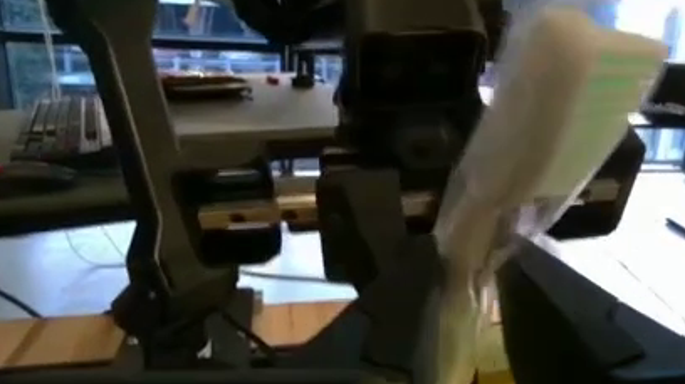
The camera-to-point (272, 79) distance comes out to 53.8 in.
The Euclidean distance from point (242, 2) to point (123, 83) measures 7.0 in.
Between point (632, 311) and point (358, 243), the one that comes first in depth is point (632, 311).
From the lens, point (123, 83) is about 17.8 in away.
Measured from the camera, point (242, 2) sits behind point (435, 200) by 4.1 in.
